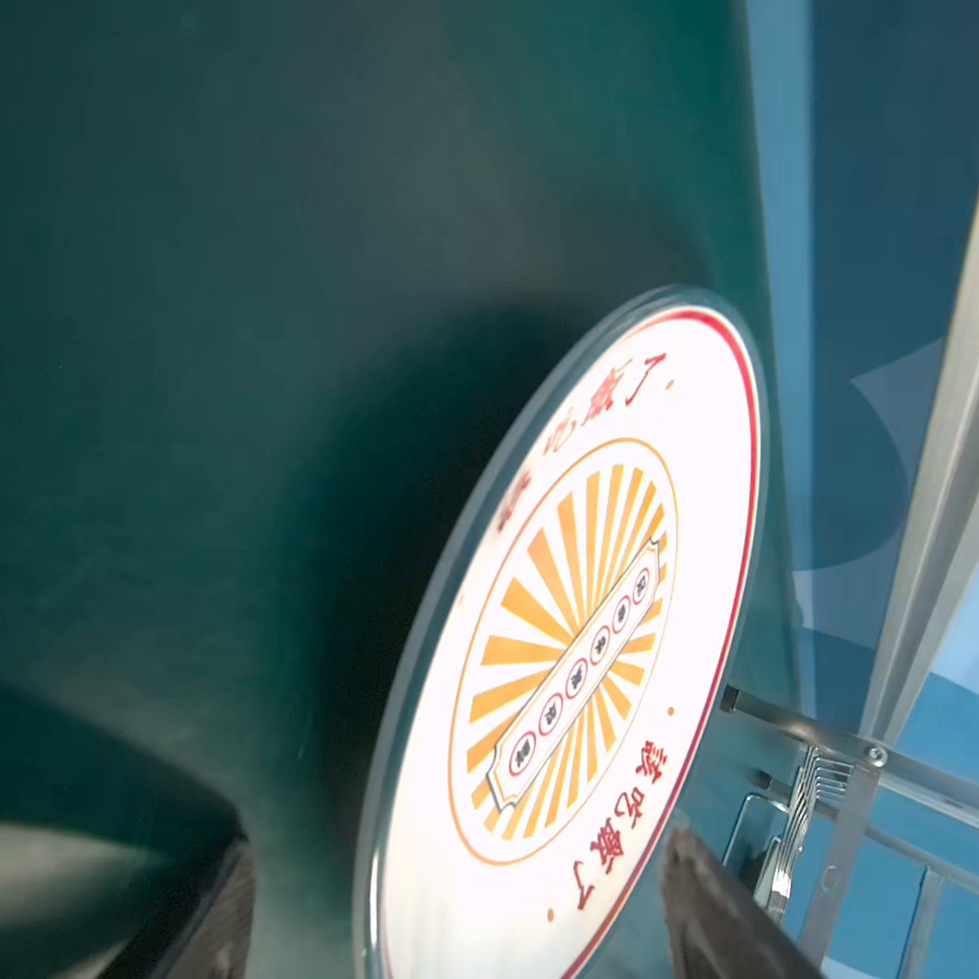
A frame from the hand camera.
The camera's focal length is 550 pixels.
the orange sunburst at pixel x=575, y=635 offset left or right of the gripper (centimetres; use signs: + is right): 3.5
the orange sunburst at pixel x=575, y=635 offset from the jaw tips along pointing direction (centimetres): 6.9
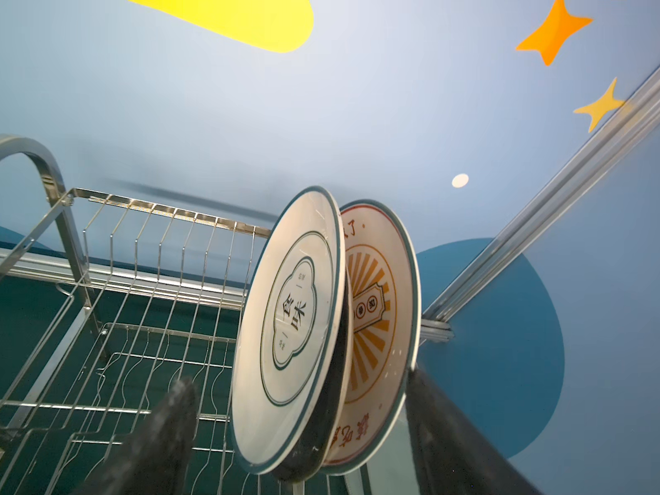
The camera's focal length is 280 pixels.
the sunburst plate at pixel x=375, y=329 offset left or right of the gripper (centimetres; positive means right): 6.1
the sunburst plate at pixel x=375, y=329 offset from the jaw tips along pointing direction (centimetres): 9.5
